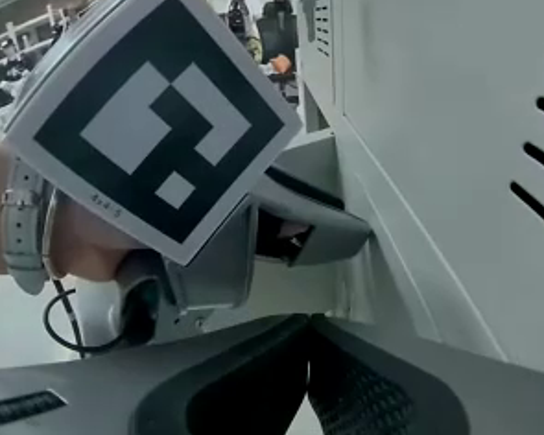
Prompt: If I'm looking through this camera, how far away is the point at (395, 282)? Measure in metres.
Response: 0.150 metres

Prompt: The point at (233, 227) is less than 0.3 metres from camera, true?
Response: Yes

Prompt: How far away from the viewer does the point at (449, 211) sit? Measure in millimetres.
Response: 85 millimetres

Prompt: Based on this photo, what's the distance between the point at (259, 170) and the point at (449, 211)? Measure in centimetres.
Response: 7.0 centimetres

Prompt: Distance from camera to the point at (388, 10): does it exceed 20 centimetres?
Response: No

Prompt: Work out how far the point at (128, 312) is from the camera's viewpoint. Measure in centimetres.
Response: 14.4 centimetres

